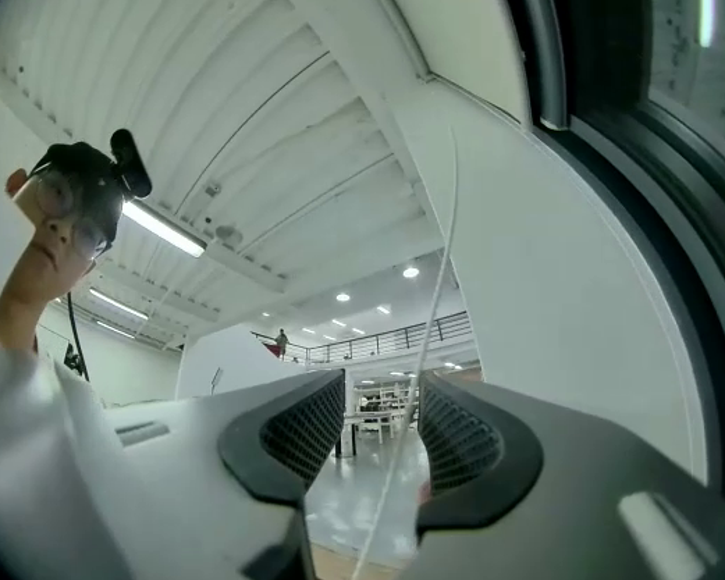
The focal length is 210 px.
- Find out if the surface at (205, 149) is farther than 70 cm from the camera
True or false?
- true
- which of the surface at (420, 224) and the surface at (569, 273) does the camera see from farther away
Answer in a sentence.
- Looking at the surface at (420, 224) and the surface at (569, 273), the one further back is the surface at (420, 224).
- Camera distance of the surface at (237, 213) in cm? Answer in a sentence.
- The range from the camera to the surface at (237, 213) is 153.0 cm.
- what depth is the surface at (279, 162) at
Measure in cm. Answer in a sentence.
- Relative to the camera, the surface at (279, 162) sits at a depth of 117.7 cm.
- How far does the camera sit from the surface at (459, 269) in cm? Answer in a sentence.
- The picture puts the surface at (459, 269) at a depth of 24.4 cm.
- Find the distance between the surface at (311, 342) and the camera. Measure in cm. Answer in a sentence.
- Seen from the camera, the surface at (311, 342) lies at a depth of 558.4 cm.
